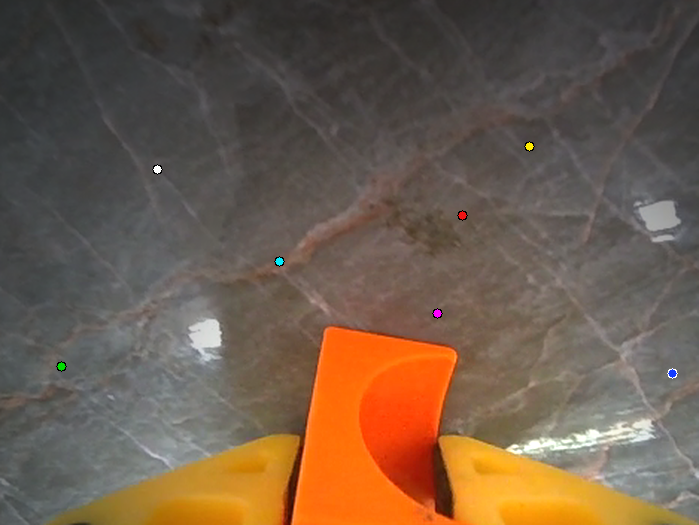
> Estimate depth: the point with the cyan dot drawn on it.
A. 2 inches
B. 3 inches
B
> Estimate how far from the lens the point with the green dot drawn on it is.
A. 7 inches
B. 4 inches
B
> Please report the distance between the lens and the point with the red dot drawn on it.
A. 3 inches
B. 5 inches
A
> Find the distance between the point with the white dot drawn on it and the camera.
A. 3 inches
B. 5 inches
A
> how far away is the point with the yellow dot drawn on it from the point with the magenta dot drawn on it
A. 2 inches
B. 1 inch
B
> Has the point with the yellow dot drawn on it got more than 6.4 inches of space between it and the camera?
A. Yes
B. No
B
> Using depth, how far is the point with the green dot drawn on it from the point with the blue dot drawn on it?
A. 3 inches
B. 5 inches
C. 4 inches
C
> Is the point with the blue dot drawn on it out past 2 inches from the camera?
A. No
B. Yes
B
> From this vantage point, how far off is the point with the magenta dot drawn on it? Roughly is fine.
3 inches
